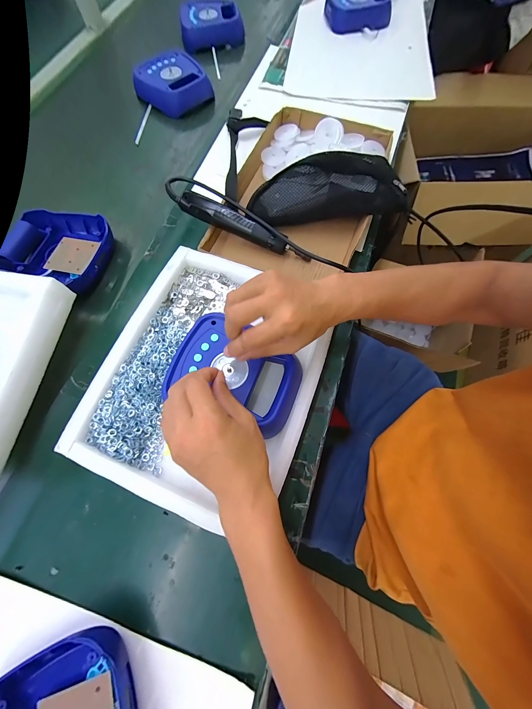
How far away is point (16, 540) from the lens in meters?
0.336

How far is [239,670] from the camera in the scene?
289 millimetres

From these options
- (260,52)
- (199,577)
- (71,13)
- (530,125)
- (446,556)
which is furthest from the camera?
(530,125)

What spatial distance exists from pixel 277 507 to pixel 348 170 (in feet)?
1.712

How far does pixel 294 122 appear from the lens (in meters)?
0.561

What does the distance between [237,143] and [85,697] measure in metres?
0.909

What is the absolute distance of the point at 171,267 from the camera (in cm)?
42.0

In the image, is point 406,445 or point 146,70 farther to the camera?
point 146,70

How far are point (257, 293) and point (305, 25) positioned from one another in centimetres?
100.9

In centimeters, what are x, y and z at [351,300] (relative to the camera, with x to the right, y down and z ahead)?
(10.8, -6.8, 32.0)

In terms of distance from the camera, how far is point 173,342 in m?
0.391

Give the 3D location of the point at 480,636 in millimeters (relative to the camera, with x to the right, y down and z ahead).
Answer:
(175, 230, 207)

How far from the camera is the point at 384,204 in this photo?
17.10 inches

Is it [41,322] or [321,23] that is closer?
[41,322]

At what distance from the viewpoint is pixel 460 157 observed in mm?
1105

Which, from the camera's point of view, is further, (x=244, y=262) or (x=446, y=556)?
(x=244, y=262)

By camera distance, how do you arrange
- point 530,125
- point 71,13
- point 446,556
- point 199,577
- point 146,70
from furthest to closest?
point 530,125
point 71,13
point 146,70
point 199,577
point 446,556

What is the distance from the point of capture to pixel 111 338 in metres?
0.440

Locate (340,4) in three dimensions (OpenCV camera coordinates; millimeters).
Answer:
(198, -928, 671)

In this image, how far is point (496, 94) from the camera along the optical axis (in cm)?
92.6

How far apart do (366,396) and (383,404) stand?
0.122ft

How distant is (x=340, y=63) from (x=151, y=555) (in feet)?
4.279

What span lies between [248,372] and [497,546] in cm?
31.1
